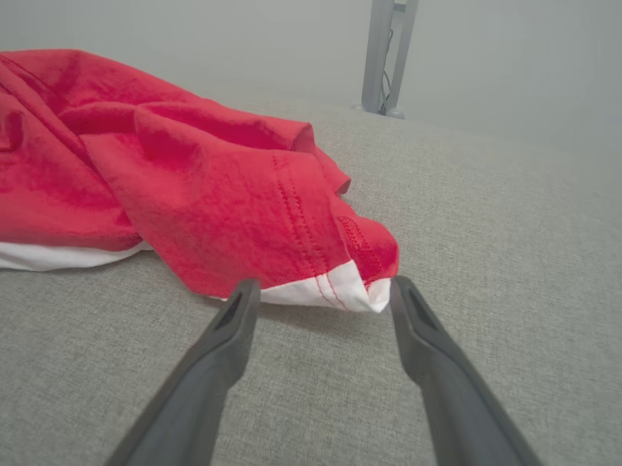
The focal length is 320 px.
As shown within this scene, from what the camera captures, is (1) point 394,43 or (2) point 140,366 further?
(1) point 394,43

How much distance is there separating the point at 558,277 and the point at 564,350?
2.03 inches

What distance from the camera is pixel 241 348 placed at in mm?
84

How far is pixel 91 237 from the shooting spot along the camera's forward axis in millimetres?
161

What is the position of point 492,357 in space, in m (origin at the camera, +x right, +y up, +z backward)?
(0.088, -0.061, -0.152)

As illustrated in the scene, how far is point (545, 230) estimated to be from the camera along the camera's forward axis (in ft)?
0.720

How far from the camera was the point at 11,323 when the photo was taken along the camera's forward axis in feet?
0.517

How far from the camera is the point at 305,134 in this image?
0.179 m

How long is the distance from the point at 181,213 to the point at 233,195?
26 mm

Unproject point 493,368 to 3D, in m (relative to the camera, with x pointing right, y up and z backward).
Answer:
(0.086, -0.064, -0.148)

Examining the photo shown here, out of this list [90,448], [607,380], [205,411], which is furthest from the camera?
[607,380]

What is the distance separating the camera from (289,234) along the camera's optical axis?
12.5 centimetres

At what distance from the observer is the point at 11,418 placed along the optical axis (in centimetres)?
13.1

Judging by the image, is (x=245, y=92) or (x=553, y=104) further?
(x=553, y=104)

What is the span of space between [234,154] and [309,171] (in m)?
0.033

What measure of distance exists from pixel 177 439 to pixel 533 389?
155mm

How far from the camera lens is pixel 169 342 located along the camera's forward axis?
5.95 inches

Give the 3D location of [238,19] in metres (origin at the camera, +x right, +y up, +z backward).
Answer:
(-0.139, 0.409, -0.606)

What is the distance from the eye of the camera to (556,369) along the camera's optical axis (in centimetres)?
14.9

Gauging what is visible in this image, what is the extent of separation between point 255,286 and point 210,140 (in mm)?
79

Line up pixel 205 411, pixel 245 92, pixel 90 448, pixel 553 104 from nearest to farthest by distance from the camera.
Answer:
pixel 205 411, pixel 90 448, pixel 245 92, pixel 553 104

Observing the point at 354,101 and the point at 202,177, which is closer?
the point at 202,177

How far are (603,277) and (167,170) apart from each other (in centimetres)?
26.3
